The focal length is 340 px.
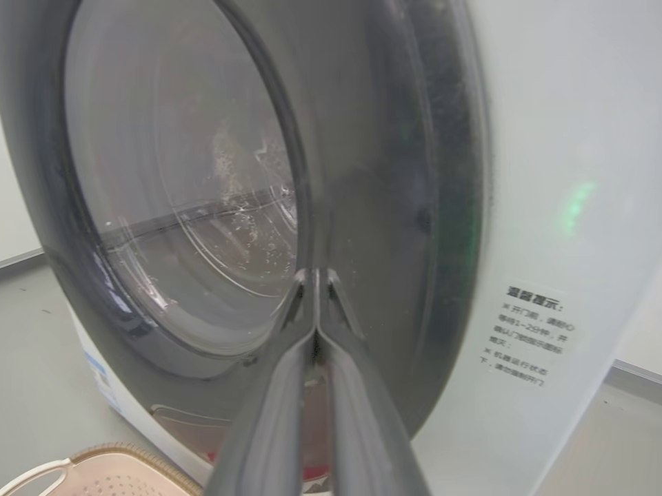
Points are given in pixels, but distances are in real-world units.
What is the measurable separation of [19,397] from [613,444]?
111.7cm

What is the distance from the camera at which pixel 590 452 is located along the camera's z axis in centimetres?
56.7

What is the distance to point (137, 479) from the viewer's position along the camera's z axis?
1.181 feet

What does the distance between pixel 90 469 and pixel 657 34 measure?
579 mm

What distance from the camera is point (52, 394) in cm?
58.2

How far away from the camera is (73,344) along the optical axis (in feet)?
2.340

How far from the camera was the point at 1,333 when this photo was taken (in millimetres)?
725

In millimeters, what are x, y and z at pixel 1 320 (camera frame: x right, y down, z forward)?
(-868, 188, 767)

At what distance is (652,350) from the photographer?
0.708 m

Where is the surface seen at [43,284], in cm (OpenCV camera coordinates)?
(-89.1, 11.1, 93.6)

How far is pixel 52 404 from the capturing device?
562 mm

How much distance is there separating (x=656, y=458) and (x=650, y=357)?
0.764ft

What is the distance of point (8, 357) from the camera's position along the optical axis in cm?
65.6

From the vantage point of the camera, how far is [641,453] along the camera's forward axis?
56.8 cm

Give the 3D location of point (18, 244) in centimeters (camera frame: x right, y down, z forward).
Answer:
(-97.6, -1.4, 94.0)
